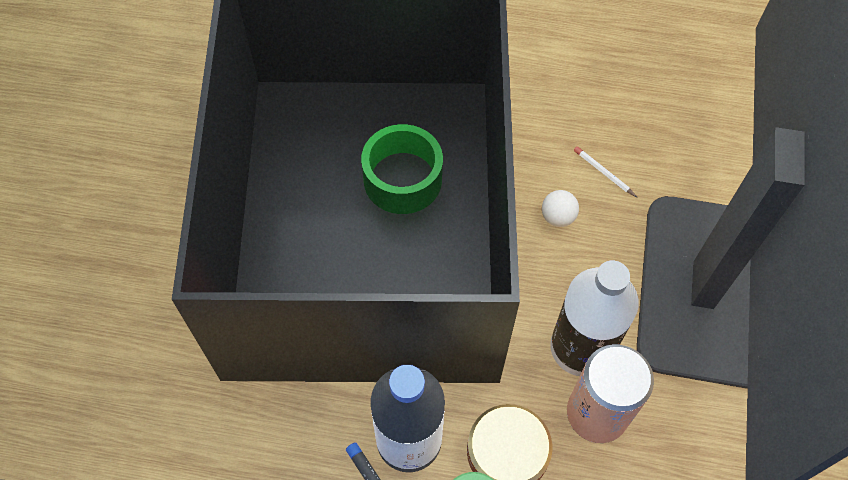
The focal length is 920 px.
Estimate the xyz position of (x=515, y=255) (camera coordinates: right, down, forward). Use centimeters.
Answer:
(8.1, 1.4, 81.5)

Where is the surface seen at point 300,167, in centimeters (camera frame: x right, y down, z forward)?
(-14.9, -8.7, 110.9)

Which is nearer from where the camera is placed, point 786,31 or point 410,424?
point 410,424

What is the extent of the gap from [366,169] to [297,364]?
24.4cm

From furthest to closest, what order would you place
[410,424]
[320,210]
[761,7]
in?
[761,7], [320,210], [410,424]

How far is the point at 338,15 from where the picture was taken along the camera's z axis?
105.4 cm

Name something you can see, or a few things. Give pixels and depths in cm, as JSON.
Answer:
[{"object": "can", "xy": [509, 444], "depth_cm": 92.5}]

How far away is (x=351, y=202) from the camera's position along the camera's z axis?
1.087 m

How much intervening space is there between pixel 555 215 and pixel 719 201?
0.208 m

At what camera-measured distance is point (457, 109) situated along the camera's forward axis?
1.149 meters

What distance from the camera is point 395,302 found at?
797 mm

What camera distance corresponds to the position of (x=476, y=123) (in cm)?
113.9

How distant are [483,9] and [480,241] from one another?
263 mm

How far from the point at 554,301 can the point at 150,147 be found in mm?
521

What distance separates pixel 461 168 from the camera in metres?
1.109

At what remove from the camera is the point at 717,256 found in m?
0.938

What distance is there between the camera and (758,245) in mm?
881

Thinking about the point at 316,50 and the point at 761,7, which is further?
the point at 761,7
